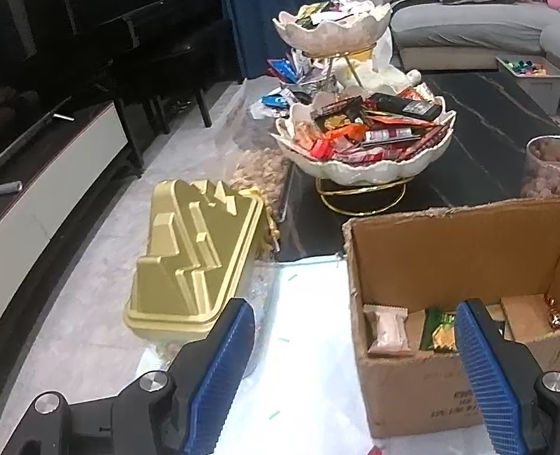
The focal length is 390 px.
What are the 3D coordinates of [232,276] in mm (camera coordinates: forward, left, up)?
(391, 48, -49)

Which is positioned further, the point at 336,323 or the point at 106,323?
the point at 106,323

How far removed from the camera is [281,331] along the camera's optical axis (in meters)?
0.447

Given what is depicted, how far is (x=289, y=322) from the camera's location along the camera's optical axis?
45.5cm

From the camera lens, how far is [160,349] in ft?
1.298

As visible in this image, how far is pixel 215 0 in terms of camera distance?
229.5 centimetres

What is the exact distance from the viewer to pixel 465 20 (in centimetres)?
153.4

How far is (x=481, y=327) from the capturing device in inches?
3.62

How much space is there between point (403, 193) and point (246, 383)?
0.377 m

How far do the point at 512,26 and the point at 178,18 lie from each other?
1.709m

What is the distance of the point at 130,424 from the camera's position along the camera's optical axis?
71 millimetres

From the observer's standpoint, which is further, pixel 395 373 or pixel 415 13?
pixel 415 13

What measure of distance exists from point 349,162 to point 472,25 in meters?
1.531

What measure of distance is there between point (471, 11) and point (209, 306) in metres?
1.924

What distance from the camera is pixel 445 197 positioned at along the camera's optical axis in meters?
0.570

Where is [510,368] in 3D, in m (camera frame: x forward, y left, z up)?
(0.075, -0.052, -0.034)

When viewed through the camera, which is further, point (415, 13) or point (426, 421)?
point (415, 13)

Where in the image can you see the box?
[493, 299]
